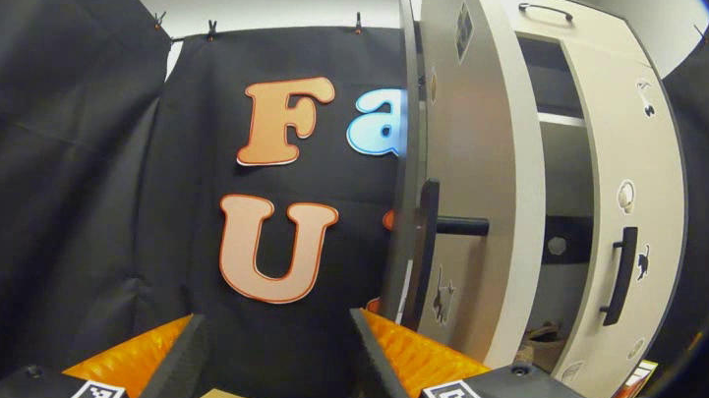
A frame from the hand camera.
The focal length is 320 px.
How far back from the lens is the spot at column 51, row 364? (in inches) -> 14.5 in
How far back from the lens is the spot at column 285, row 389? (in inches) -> 30.6 in
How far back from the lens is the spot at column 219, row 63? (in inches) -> 35.4 in
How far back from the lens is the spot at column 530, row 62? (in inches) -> 18.3 in
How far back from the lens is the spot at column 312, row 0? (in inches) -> 43.3 in
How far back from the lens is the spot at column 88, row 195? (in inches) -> 21.4 in
